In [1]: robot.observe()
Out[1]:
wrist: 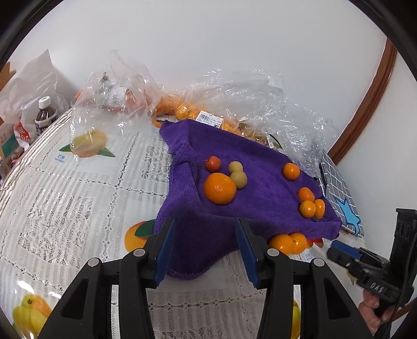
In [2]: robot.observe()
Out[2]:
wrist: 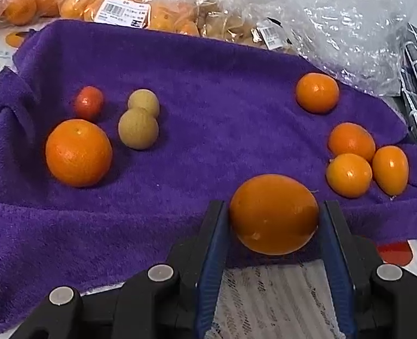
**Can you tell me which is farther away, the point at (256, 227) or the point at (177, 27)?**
The point at (177, 27)

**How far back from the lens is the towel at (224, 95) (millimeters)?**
302 mm

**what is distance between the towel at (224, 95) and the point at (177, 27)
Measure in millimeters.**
108 mm

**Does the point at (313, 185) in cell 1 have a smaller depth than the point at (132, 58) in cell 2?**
No

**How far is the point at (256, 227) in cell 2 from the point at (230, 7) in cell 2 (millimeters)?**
322 mm

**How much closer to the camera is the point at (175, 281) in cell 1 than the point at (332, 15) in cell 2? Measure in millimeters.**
233 mm

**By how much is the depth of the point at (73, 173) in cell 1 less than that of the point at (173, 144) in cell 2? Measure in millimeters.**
95 mm

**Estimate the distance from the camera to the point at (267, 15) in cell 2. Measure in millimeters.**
350 mm

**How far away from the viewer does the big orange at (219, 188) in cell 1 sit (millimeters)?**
184 mm

